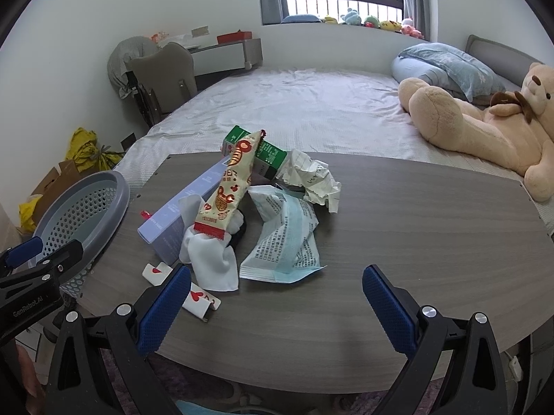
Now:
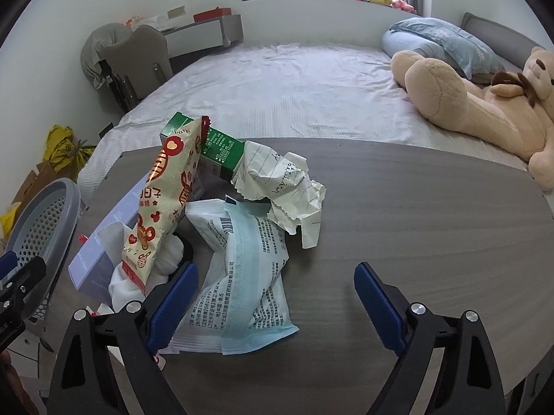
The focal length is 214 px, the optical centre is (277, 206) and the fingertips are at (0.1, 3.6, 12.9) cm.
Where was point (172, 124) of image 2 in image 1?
[232, 134]
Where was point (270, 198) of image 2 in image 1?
[306, 187]
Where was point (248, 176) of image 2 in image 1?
[294, 170]
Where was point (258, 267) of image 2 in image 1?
[301, 223]
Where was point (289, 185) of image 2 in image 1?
[319, 177]
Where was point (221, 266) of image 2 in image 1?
[275, 223]
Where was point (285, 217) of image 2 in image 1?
[316, 196]
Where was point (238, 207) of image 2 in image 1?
[284, 191]
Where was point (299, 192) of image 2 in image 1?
[325, 181]
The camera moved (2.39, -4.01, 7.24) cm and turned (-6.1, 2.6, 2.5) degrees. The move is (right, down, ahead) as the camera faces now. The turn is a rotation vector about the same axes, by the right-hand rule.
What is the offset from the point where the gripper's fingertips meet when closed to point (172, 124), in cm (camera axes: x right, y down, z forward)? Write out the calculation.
In image 1: (232, 134)
Lens distortion: too large to triangulate
Estimated depth: about 16.5 cm
Right of the camera: about -9.4 cm
Down from the camera: about -7.3 cm
Offset = (right, down, depth) - fingertips = (-9.4, -7.3, 16.5) - (0.1, 3.6, 12.9) = (-9.5, -10.9, 3.6) cm
Between the fingers? no
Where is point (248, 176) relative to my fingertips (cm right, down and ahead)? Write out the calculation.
In image 1: (294, 170)
Lens distortion: small
Corrected for the turn = (294, 170) rotated by (6.1, -2.6, -2.5) degrees = (282, 146)
Shift in x = 282 - 248 = 34 px
Pixels from centre = 282 - 277 = 5 px
Depth = (focal length * move right - pixels from centre * move ahead) / shift = (214 * 2.39 - 5 * 7.24) / 34 = (511.46 - 36.2) / 34 = 475.26 / 34 = 14.0 cm
Right of the camera = (x - centre x) * depth / focal length = (248 - 277) * 14.0 / 214 = -1.9 cm
Down from the camera = (y - centre y) * depth / focal length = (176 - 206) * 14.0 / 214 = -2.0 cm
Offset = (right, down, depth) - fingertips = (-1.9, -2.0, 14.0) - (0.1, 3.6, 12.9) = (-2.0, -5.6, 1.1) cm
Between the fingers? no
